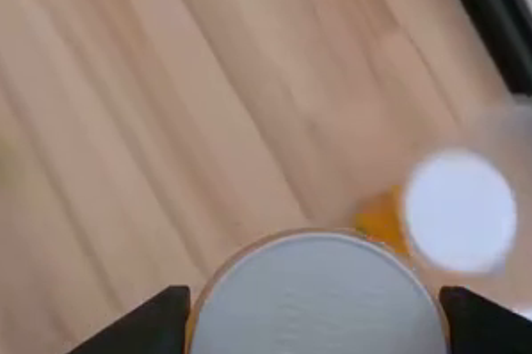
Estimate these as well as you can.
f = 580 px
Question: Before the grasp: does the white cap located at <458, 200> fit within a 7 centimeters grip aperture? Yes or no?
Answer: yes

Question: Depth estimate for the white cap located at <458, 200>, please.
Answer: about 21.4 centimeters

